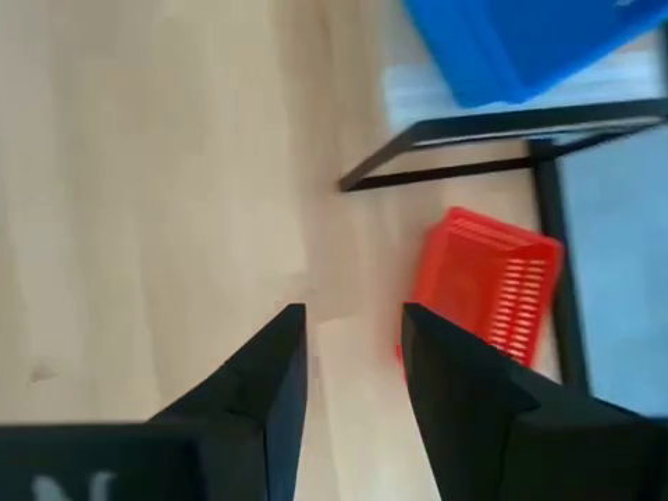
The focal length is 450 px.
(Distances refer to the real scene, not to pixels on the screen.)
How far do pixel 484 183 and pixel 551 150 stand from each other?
0.219 ft

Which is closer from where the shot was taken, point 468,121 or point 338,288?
point 468,121

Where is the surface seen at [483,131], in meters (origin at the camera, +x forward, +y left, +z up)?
(0.261, -0.085, 0.068)

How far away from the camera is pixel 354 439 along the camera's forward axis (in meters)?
0.417

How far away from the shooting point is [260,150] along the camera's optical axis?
40.9 cm

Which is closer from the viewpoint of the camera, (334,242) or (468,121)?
(468,121)

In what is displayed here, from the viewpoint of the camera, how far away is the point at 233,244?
0.400 meters

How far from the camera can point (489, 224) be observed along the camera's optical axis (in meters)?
0.396

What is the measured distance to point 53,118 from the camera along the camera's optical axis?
0.367 metres

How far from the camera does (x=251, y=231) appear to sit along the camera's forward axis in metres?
0.404

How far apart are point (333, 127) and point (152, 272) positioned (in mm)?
211

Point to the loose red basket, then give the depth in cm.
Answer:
(484, 284), 45.2 cm

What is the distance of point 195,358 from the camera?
1.268 ft

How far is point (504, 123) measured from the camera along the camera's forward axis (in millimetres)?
265

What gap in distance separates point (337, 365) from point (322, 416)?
0.048 m

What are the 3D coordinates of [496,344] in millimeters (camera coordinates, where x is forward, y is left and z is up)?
(444, -157, -91)

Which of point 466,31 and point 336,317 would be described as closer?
point 466,31

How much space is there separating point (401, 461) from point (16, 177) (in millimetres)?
423
